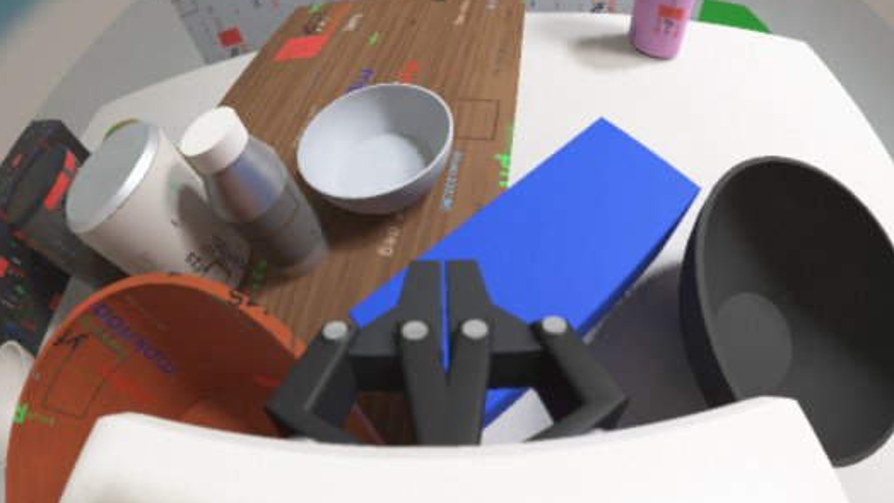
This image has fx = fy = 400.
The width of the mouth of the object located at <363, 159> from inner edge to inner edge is 9.5cm.
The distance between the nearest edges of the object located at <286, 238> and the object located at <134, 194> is 1.4cm.
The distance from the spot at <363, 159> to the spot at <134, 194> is 15.7cm.
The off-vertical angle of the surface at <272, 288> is 90 deg.
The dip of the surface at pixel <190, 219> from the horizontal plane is 90 deg.
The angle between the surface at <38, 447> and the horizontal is 80 deg.
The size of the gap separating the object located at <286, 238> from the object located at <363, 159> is 0.7cm.
